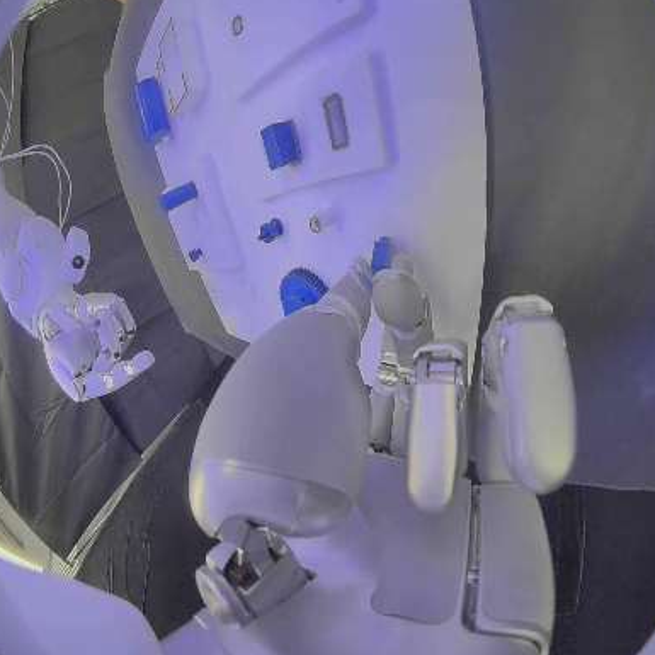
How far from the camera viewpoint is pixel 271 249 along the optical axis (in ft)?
0.68

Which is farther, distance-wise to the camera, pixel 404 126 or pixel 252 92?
pixel 252 92

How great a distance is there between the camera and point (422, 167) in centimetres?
10.2

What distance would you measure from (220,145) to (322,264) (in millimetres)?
134

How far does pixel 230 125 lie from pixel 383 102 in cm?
13.4

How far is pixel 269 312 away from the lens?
0.895 ft

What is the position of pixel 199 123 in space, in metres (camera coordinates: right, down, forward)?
(-0.131, -0.160, 0.176)

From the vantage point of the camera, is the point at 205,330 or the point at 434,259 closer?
the point at 434,259

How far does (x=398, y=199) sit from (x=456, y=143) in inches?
1.64

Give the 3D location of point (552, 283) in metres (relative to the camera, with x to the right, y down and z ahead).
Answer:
(0.128, -0.020, 0.091)

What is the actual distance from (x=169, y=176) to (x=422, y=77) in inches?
13.14

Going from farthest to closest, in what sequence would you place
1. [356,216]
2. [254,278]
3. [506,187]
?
[254,278], [356,216], [506,187]

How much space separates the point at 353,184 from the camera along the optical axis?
0.13 meters

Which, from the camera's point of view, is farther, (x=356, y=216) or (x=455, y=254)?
(x=356, y=216)

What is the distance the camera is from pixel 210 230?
0.780ft

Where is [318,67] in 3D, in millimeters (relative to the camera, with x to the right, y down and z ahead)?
(-8, -121, 101)

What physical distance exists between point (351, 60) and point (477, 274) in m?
0.12

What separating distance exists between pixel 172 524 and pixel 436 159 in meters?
1.09

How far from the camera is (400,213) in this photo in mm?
123

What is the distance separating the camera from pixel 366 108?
0.10 meters

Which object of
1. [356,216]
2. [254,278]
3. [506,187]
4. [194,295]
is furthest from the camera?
[194,295]

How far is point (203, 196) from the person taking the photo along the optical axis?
211 mm

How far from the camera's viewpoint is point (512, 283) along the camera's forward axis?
0.351 feet
